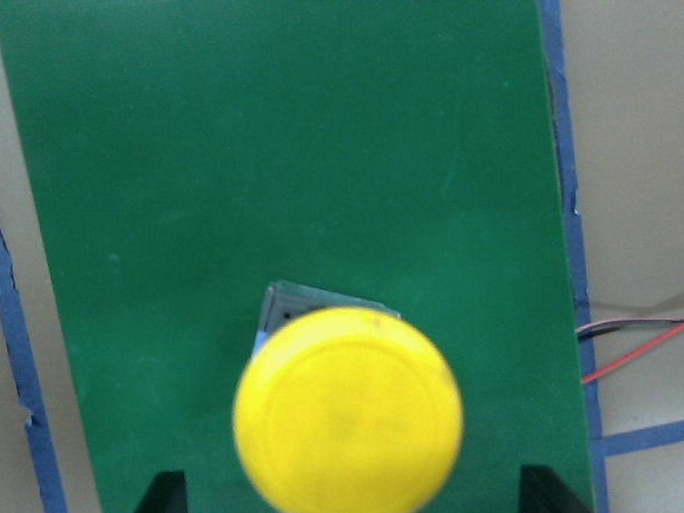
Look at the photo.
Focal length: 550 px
The distance separating the yellow button from the fingertips is 43 mm.
